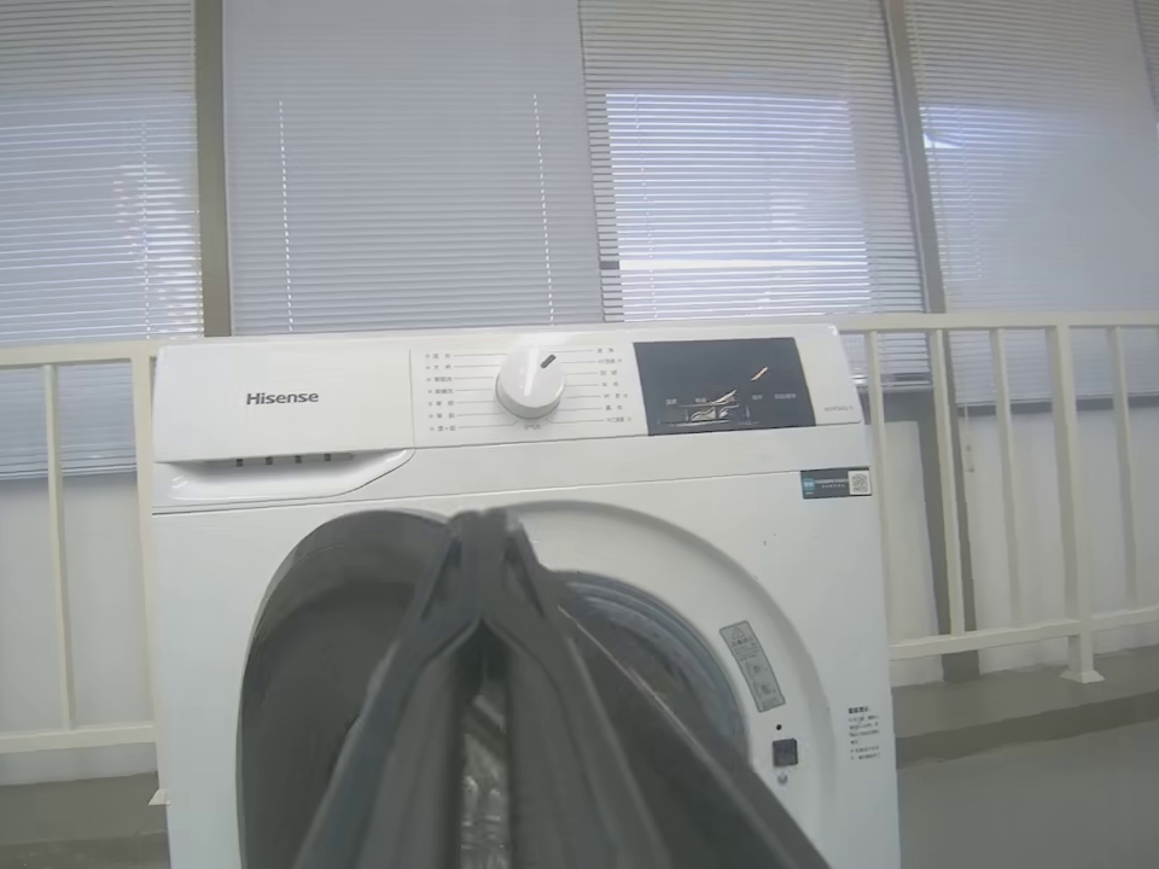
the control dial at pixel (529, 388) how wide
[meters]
Approx. 0.054 m
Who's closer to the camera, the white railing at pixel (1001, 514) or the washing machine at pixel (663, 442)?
The washing machine
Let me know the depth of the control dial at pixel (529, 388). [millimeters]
Approx. 470 mm
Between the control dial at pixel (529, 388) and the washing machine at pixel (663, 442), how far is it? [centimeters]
Approx. 11.9 cm
